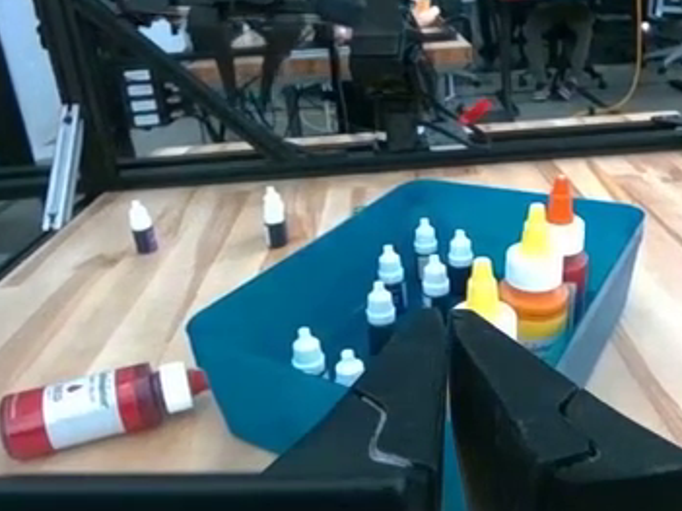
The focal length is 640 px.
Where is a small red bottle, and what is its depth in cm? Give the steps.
Position in the image: (115, 403)
Endpoints: (95, 373), (110, 436)
Size in pixels = √((110 - 95)² + (436 - 373)²) = 65 px
Physical size ≈ 3.4 cm
Depth = focal length · physical size / size in pixels = 640 · 3.4 / 65 = 33.5 cm
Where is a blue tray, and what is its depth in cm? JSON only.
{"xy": [306, 294], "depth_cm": 40.3}
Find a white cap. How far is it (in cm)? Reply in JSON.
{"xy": [171, 374], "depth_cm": 35.3}
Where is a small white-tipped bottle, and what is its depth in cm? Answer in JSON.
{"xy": [306, 352], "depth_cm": 34.6}
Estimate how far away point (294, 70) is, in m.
1.621
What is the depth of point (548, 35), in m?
3.656
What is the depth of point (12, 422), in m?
0.327
